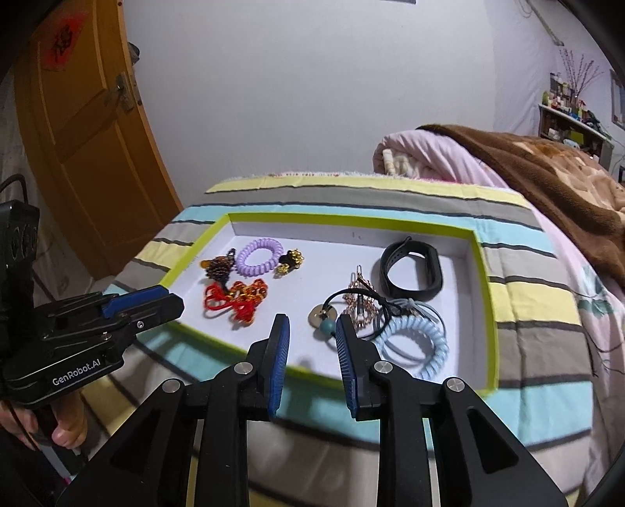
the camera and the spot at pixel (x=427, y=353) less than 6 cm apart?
no

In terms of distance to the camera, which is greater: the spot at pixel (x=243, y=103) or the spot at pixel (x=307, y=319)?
the spot at pixel (x=243, y=103)

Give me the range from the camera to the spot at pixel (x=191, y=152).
109.5 cm

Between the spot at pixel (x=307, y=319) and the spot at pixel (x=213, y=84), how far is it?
123.7 cm

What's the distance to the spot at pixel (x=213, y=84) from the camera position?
86.9 cm

